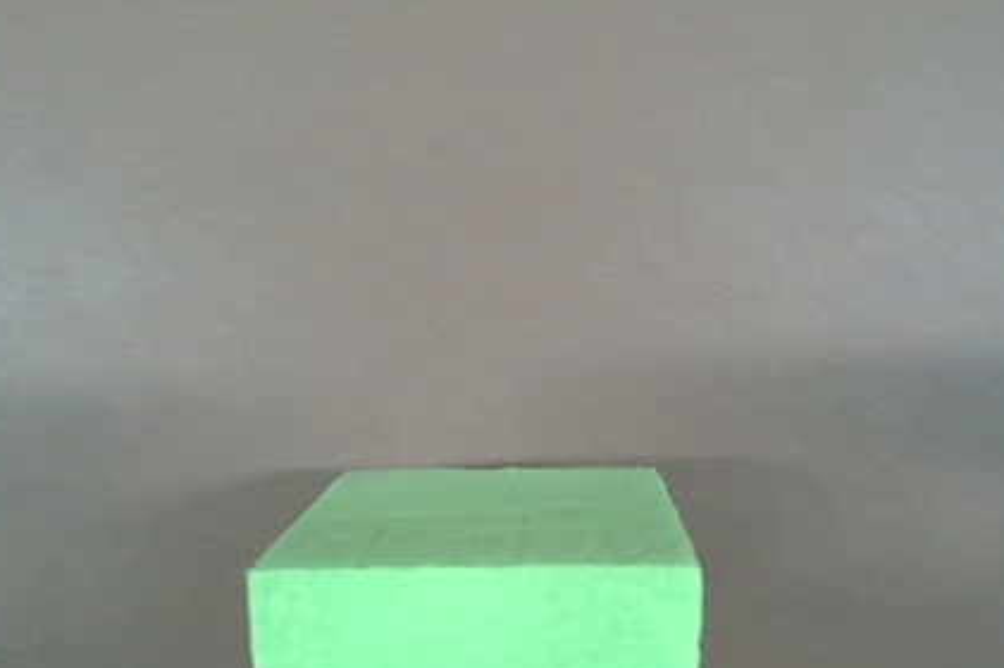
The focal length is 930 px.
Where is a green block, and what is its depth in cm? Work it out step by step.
Location: (490, 623)
Edges: (251, 628), (700, 623)
Span in the image = sqrt((700 - 251)^2 + (628 - 623)^2) = 449 px
Real span ≈ 6.0 cm
Distance from the camera = focal length * real span / span in the image = 930 * 6.0 / 449 = 12.4 cm
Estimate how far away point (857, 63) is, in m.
0.22
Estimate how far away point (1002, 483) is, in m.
0.23
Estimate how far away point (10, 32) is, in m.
0.20
